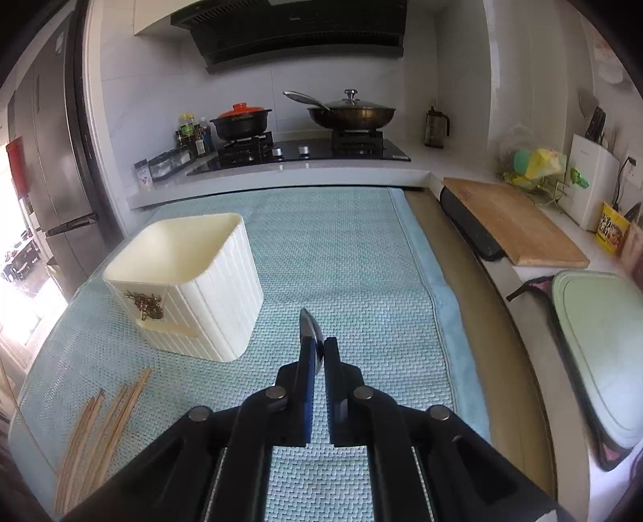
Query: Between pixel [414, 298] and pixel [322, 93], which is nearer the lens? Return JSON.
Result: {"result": "pixel [414, 298]"}
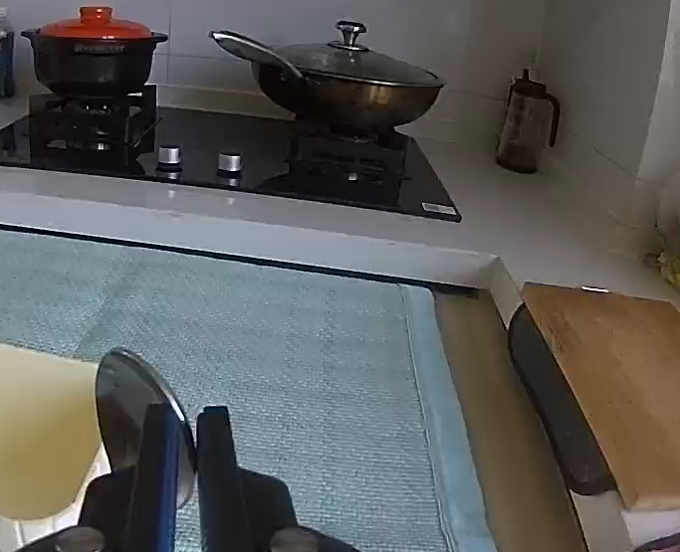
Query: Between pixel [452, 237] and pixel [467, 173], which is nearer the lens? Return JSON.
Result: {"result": "pixel [452, 237]"}
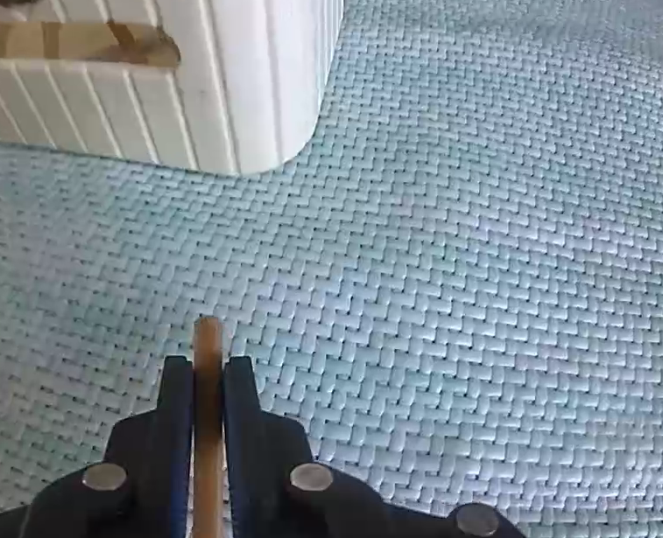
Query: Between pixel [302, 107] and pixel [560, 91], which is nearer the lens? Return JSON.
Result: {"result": "pixel [302, 107]"}
